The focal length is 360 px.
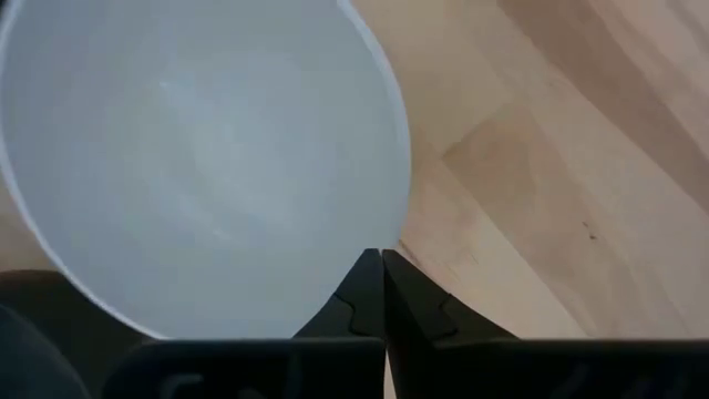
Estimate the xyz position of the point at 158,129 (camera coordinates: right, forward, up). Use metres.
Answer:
(-0.104, 0.191, 0.039)

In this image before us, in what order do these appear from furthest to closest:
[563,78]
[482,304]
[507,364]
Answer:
[482,304] > [563,78] > [507,364]

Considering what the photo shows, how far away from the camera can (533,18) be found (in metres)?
0.167

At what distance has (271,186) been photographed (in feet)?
0.673

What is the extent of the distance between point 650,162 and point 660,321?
0.089m

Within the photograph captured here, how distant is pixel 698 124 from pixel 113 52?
271 mm

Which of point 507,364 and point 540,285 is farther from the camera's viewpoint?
point 540,285

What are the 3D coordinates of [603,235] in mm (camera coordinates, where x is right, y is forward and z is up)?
(131, 186, -17)

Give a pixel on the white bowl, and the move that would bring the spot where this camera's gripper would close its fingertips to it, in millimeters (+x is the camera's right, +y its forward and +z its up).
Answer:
(199, 144), offset (-97, 92, 51)

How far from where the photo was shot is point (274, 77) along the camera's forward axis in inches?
7.33

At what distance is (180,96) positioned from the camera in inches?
7.54

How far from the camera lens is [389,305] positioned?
8.4 centimetres

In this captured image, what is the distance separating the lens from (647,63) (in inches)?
6.38

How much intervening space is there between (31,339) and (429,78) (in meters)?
0.252

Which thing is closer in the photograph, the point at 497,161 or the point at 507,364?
the point at 507,364

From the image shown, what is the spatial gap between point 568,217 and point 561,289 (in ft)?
0.138

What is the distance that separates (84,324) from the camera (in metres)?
0.205

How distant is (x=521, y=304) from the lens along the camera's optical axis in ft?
0.673
